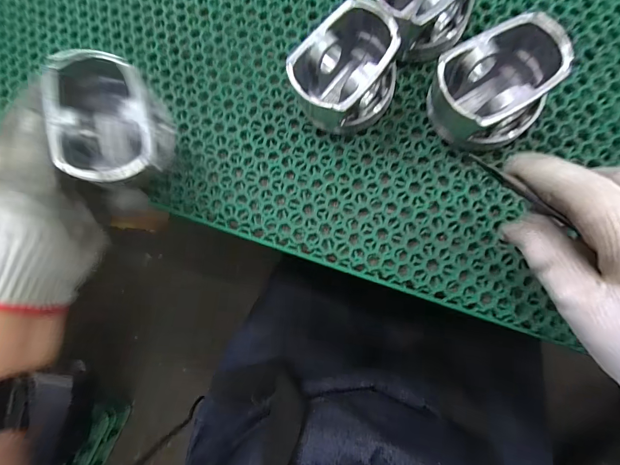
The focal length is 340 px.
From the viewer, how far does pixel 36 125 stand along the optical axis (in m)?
0.21

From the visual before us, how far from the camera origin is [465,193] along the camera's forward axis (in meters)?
0.26

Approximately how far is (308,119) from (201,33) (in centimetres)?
12.6

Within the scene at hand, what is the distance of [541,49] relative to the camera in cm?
23.1

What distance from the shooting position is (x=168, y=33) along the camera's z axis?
307mm

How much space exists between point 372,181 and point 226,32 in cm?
18.2

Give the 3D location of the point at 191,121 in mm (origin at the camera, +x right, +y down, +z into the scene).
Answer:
(-100, -94, 293)

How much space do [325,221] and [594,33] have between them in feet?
0.81

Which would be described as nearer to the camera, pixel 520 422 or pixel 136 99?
pixel 136 99

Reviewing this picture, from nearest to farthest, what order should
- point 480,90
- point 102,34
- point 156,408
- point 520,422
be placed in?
point 480,90
point 102,34
point 520,422
point 156,408

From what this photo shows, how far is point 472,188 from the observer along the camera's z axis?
0.26 metres

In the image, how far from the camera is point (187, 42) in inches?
11.98

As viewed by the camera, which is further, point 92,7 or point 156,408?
point 156,408

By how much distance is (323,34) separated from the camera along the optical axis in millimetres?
243

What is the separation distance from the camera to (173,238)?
99.6cm

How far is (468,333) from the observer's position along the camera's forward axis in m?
0.40

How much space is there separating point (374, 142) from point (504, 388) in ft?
1.00

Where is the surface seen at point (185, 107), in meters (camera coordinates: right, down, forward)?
(-0.106, -0.106, 0.296)

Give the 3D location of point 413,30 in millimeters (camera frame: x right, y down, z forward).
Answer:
(75, -147, 257)

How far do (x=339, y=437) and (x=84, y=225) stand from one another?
0.876ft

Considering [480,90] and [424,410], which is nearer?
[480,90]

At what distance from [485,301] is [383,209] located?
0.10 metres

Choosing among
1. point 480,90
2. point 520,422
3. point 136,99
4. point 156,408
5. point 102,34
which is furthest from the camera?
point 156,408
